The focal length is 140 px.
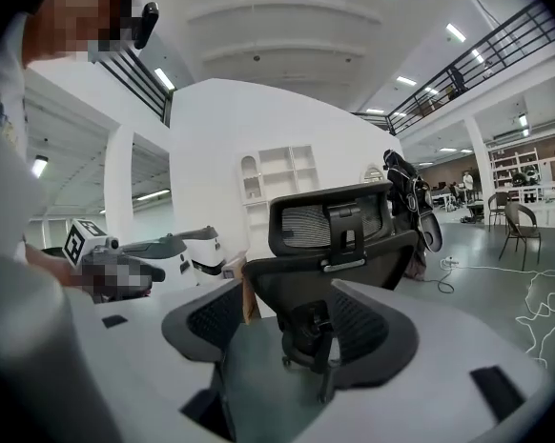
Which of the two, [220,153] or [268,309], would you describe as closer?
[268,309]

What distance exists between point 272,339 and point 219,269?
0.848m

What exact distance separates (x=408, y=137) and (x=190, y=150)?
557.6 cm

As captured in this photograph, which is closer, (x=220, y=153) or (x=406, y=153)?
(x=220, y=153)

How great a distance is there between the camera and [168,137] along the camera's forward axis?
179.5 cm

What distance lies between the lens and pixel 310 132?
185.7 cm

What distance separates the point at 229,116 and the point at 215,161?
29.39 inches

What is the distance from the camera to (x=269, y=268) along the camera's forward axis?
356mm

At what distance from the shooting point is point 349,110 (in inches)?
185.89

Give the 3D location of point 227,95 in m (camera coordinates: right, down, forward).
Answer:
(-0.841, -2.012, 1.786)

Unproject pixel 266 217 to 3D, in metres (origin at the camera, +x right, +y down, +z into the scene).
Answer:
(-0.139, -0.047, 1.804)

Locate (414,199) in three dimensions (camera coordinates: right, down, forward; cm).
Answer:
(135.1, -19.8, 107.1)

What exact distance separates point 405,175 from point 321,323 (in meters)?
1.635

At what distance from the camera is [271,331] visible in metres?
1.182

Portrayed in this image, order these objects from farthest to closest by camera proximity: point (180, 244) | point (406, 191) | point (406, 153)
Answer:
point (406, 153) → point (406, 191) → point (180, 244)

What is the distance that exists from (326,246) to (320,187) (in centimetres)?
151.0

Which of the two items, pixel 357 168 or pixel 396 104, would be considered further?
pixel 396 104

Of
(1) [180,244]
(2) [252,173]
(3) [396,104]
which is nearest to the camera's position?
(1) [180,244]

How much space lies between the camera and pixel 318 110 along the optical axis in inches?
72.76

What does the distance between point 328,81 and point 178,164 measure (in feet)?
18.933

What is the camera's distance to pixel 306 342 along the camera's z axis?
0.544 m

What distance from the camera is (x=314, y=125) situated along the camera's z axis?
72.97 inches

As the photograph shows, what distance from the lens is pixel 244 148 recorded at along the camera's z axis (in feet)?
6.025
